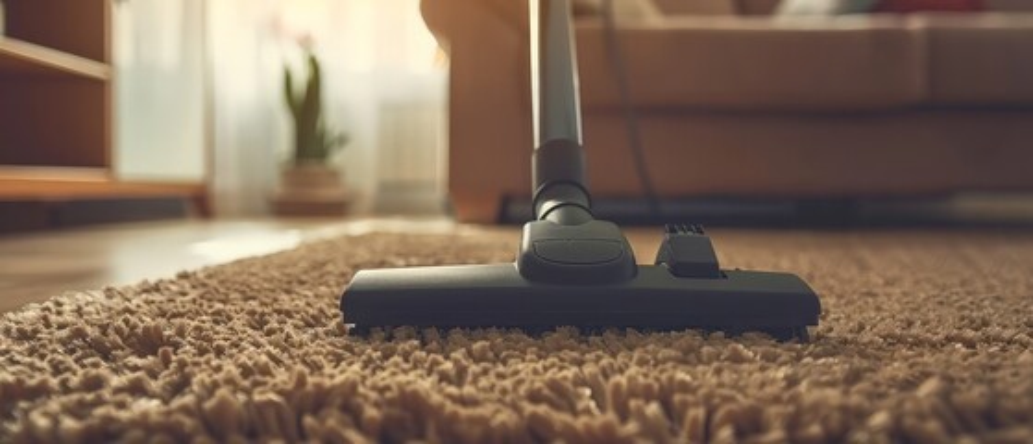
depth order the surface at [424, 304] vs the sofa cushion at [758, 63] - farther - the sofa cushion at [758, 63]
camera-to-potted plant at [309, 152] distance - 3.72 meters
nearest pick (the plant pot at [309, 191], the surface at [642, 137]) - the surface at [642, 137]
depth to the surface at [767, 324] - 1.45 meters
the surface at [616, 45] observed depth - 2.67 meters
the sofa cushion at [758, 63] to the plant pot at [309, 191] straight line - 1.36 meters
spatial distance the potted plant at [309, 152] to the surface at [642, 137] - 1.23 meters
